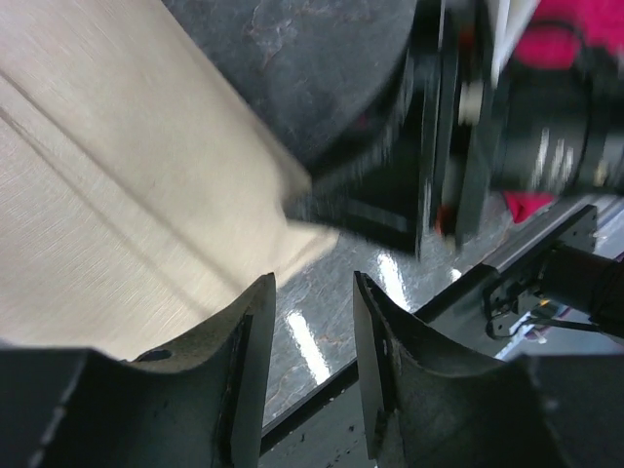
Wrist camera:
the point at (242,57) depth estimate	20.9 cm.
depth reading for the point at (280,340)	27.8 cm.
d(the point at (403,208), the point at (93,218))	15.6 cm.
